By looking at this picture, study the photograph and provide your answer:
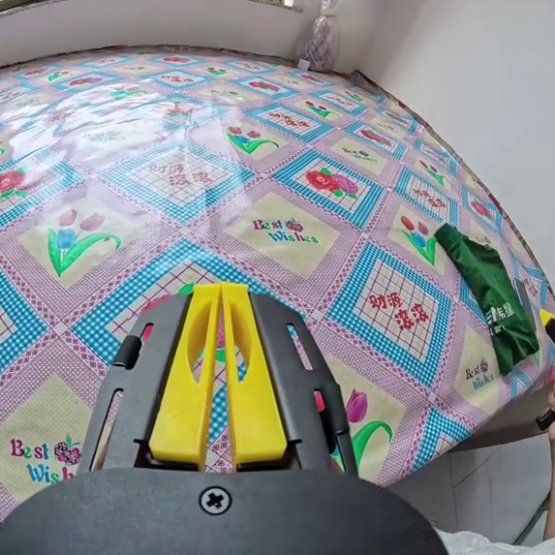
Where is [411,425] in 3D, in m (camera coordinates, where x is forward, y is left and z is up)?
(0.395, -0.236, -0.241)

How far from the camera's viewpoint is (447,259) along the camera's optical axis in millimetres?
676

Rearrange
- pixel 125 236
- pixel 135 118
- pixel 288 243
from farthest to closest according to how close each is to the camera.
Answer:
1. pixel 135 118
2. pixel 288 243
3. pixel 125 236

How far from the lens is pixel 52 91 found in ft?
2.224

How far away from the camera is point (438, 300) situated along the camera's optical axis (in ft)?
1.864

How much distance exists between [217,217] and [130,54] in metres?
1.404

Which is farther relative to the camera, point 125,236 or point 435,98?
point 435,98

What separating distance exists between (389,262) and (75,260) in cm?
61.2

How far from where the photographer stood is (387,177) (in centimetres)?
82.4

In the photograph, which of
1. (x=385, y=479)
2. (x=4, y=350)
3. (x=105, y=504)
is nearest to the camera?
(x=105, y=504)

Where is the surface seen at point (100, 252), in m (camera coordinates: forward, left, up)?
(0.381, 0.286, 0.045)

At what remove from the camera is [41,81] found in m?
0.730

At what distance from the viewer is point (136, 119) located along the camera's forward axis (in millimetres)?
640

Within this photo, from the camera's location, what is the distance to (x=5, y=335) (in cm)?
25.3

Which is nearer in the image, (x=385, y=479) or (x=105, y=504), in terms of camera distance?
(x=105, y=504)

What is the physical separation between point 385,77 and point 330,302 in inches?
74.36

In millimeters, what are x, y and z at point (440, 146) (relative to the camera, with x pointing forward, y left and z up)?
(1284, -920, 709)

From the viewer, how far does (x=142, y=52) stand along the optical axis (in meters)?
1.099

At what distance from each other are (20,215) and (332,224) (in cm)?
65.4

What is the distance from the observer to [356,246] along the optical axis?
22.61 inches

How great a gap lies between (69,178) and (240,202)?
384 mm

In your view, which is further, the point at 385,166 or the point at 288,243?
the point at 385,166

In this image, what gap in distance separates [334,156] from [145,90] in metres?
0.700
